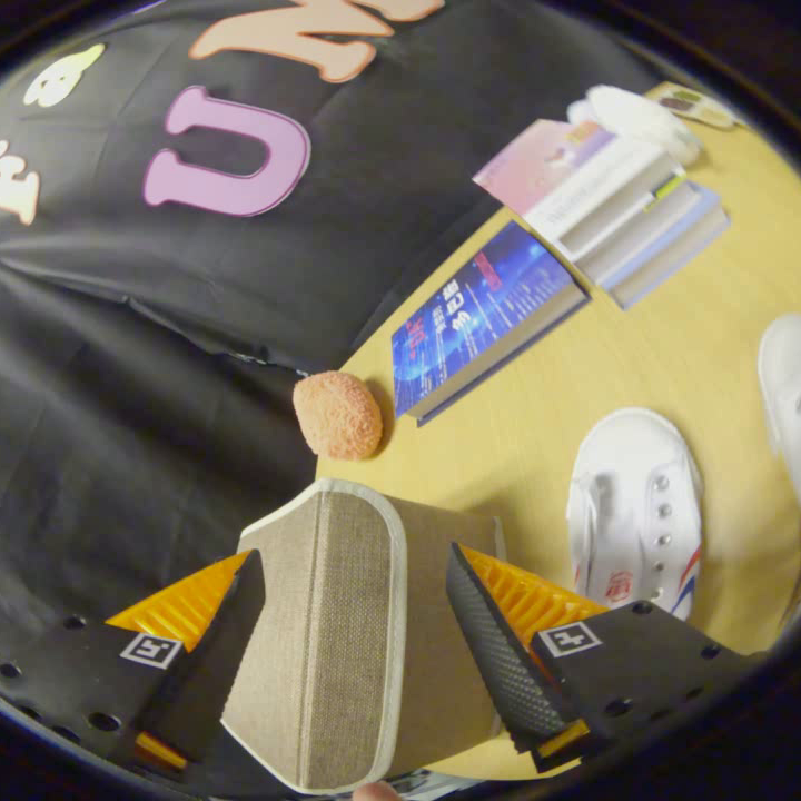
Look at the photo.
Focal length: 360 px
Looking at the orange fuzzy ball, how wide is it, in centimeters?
12
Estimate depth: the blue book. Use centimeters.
35
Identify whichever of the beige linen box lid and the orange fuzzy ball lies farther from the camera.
orange fuzzy ball
